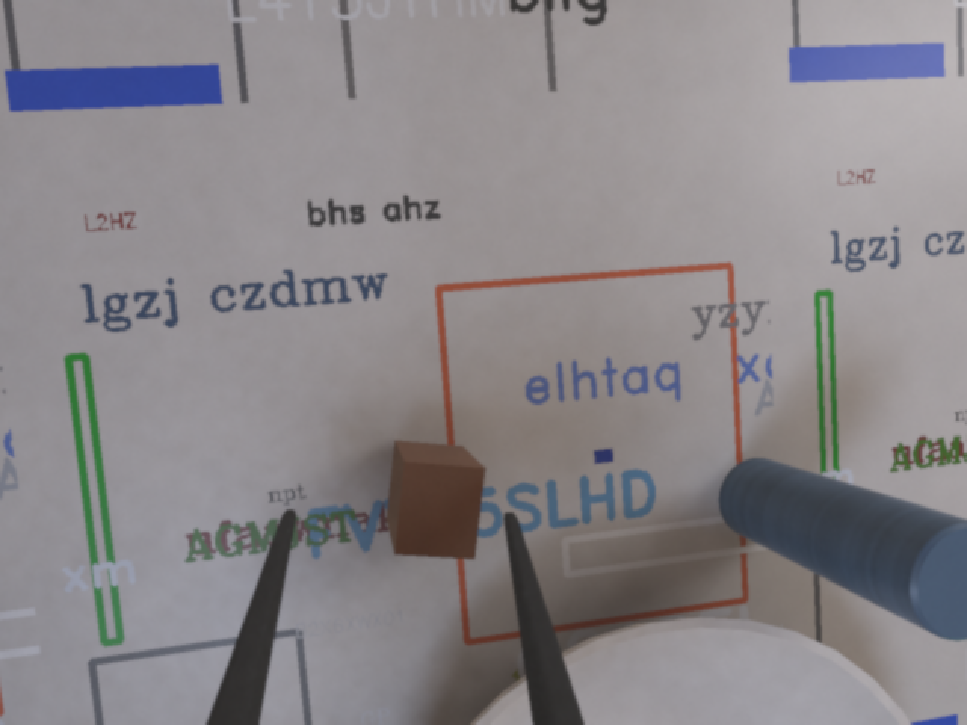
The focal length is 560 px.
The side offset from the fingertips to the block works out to 1 centimetre to the right.
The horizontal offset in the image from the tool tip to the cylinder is 12 centimetres to the right.
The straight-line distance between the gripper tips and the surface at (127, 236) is 11 centimetres.
